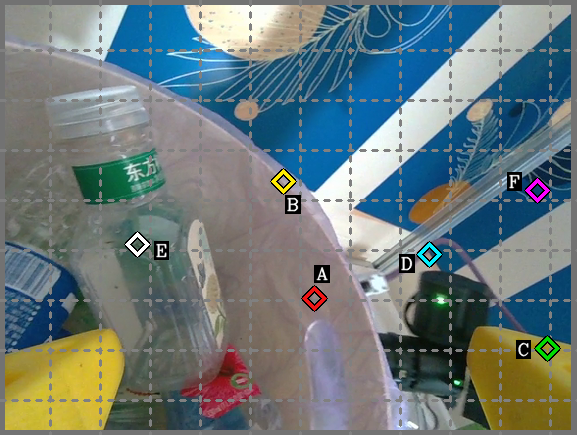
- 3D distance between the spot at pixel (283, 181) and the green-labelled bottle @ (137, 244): 113 millimeters
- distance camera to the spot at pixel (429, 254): 924 millimeters
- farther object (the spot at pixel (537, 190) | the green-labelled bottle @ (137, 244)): The spot at pixel (537, 190)
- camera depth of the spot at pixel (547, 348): 76 millimeters
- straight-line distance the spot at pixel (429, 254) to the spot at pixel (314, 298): 778 millimeters
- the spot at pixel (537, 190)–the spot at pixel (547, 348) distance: 864 millimeters
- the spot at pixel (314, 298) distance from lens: 234 millimeters
